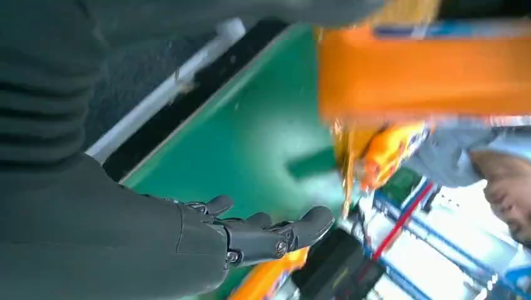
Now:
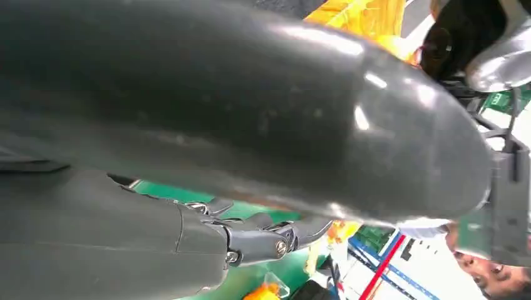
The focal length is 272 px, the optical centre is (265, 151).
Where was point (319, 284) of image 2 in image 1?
[345, 230]
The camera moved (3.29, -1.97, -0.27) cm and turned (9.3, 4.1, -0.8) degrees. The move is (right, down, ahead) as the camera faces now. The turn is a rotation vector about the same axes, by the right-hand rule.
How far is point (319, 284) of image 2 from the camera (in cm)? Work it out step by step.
In image 1: (345, 230)
Lens distortion: small
Corrected for the turn = (345, 230) rotated by (-9.3, -4.1, 0.8) degrees = (327, 280)
Parallax in x = 327 - 319 = 8 px, too small to triangulate
Depth by eye ≈ 90.9 cm
